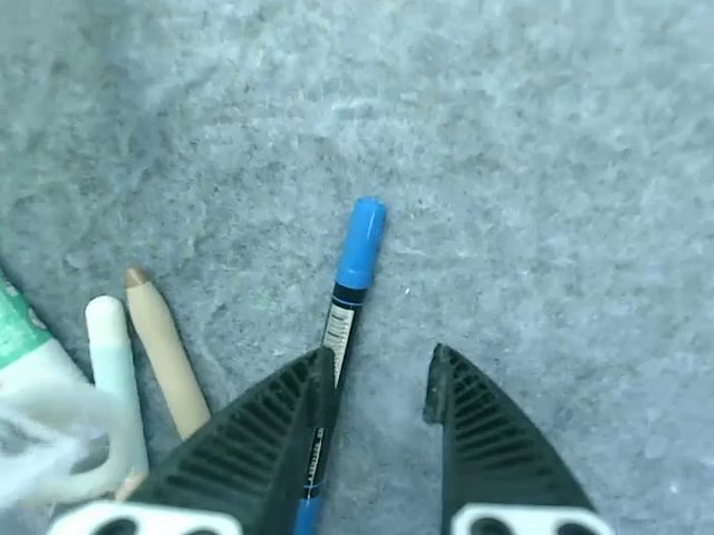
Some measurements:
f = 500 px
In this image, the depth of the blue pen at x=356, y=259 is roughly 146 millimetres.
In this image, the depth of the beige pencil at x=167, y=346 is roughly 161 millimetres.
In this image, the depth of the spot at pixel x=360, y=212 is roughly 145 millimetres.
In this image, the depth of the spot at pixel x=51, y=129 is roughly 155 millimetres.
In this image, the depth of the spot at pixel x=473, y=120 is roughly 141 millimetres.
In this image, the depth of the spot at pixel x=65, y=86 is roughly 152 millimetres.
